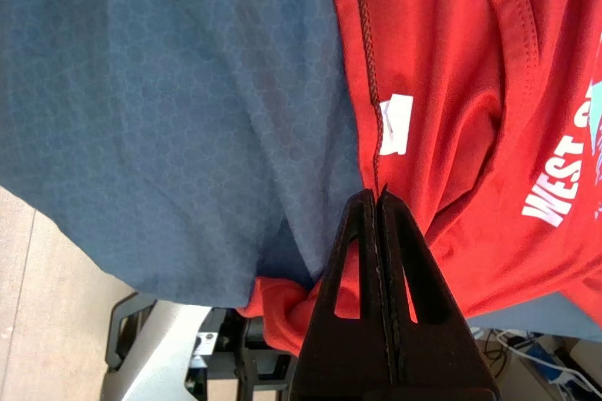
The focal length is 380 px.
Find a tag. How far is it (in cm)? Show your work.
Position in the image: (394, 107)
Edge pixels: (396, 94), (396, 152)
Span in the image = 152 - 94 = 58 px
Actual span ≈ 2.6 cm
Depth = focal length * actual span / span in the image = 380 * 2.6 / 58 = 17.0 cm
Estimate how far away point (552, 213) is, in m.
0.236
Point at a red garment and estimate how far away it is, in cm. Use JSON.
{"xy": [548, 175], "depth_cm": 22.0}
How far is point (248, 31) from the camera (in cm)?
13.6
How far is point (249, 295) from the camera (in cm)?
23.4
